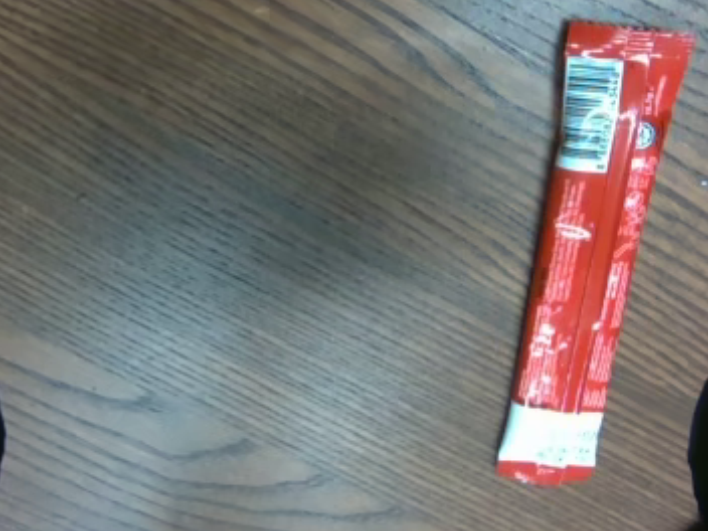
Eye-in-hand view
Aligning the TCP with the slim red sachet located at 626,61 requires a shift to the right.
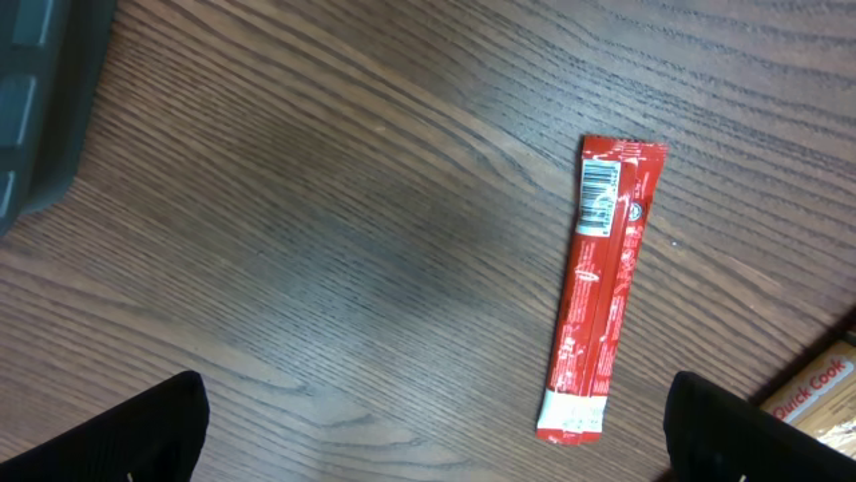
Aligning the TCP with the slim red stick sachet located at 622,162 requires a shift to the right.
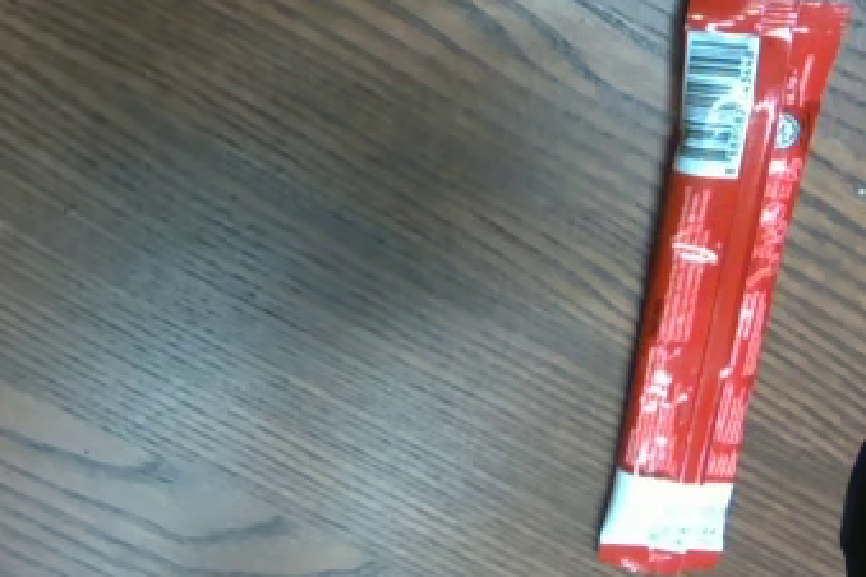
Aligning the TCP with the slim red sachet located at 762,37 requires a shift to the right.
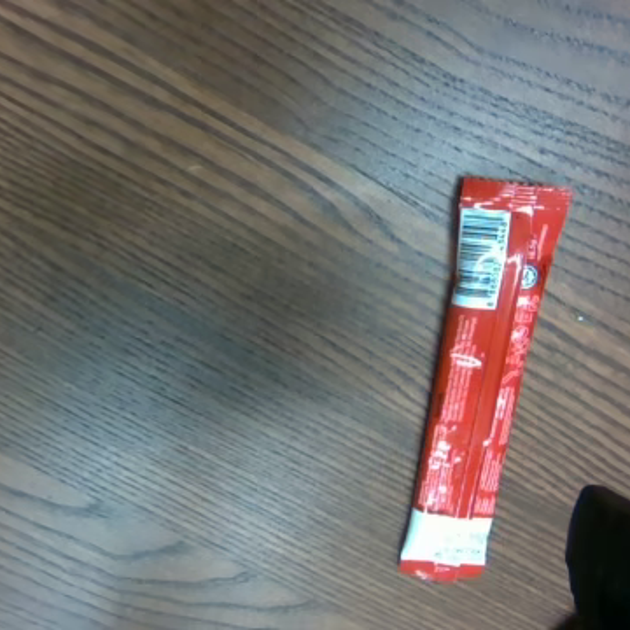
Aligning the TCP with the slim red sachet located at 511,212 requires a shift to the right.
